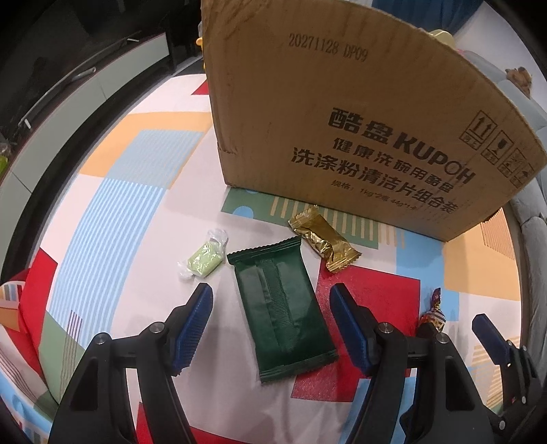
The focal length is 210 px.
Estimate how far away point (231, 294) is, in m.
0.14
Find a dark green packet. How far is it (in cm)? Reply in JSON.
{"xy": [280, 307], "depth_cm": 12.8}
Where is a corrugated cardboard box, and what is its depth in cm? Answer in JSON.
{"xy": [342, 120], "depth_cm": 9.1}
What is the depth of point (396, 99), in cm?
6.9
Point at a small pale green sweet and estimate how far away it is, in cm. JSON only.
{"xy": [205, 261], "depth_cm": 13.9}
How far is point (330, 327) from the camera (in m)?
0.13
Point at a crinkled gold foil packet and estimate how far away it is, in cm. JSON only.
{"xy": [323, 244], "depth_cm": 14.9}
